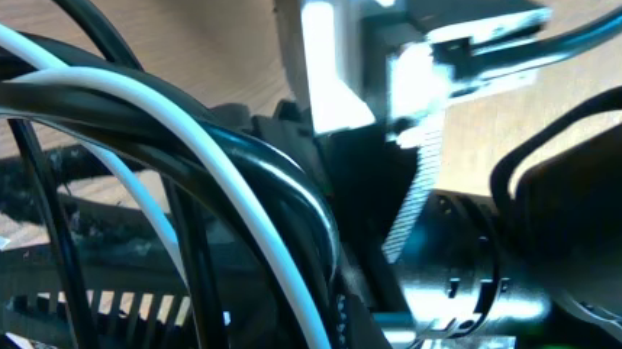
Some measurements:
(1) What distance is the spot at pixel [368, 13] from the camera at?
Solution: The depth is 0.098 meters.
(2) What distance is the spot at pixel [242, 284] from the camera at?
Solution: The depth is 0.110 meters.
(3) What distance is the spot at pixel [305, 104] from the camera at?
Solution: The depth is 0.118 meters.
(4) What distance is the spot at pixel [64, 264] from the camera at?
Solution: The depth is 0.109 meters.
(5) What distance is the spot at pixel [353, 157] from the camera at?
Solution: The depth is 0.133 meters.
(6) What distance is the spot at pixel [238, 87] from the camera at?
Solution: The depth is 0.506 meters.
